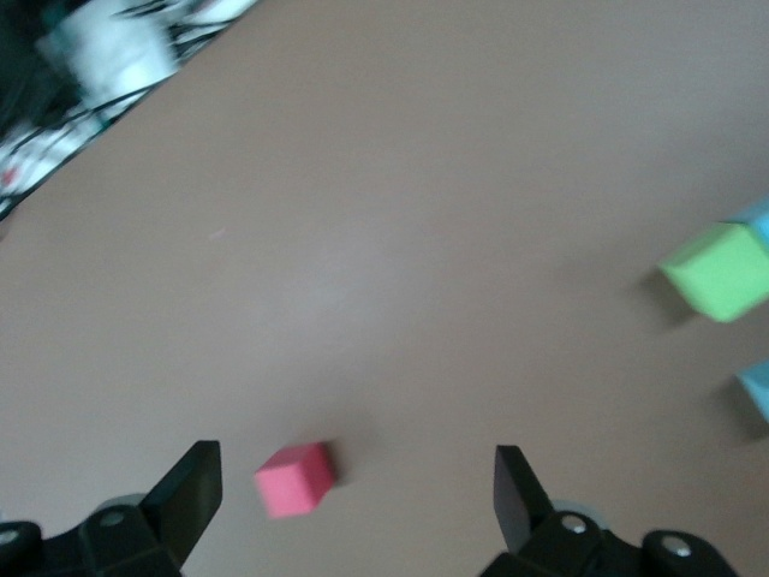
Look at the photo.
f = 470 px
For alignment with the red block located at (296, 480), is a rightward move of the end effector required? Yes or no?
No
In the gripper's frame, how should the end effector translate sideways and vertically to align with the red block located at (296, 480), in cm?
10 centimetres left, 18 centimetres down
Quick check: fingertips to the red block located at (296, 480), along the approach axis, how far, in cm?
35 centimetres
